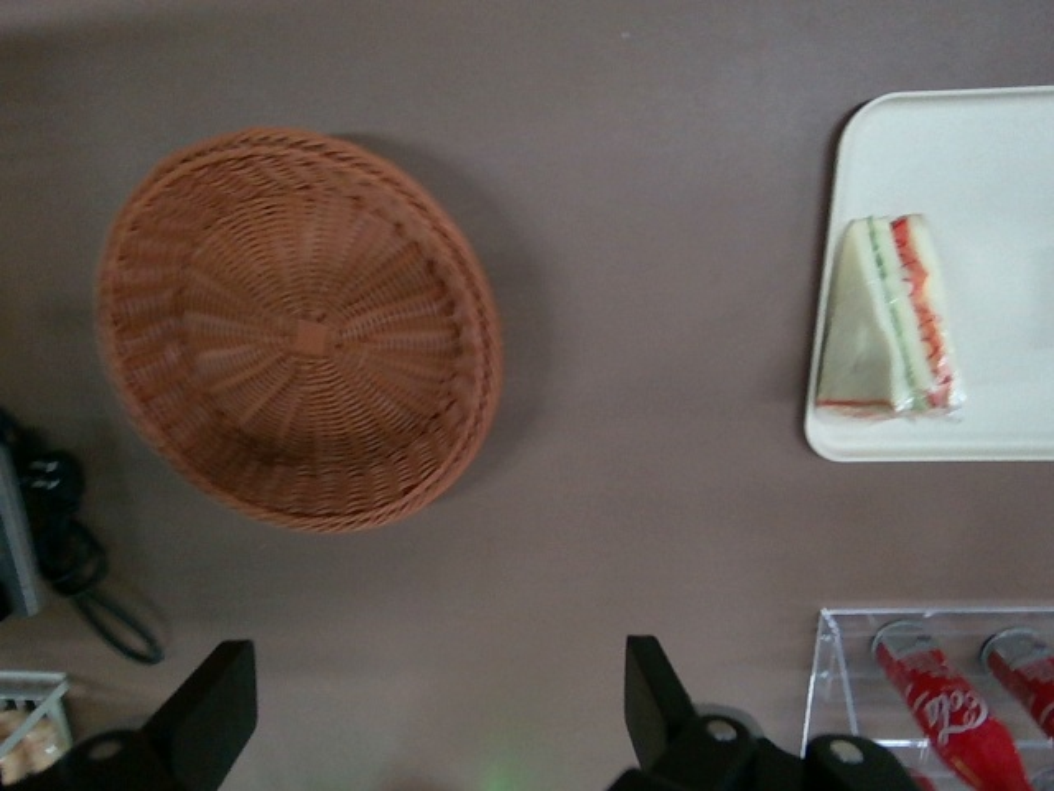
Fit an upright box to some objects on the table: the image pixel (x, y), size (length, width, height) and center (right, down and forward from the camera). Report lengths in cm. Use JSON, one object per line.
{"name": "brown wicker basket", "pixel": [289, 318], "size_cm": [28.1, 28.0, 5.9], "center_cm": [-16.1, -4.1, 47.7]}

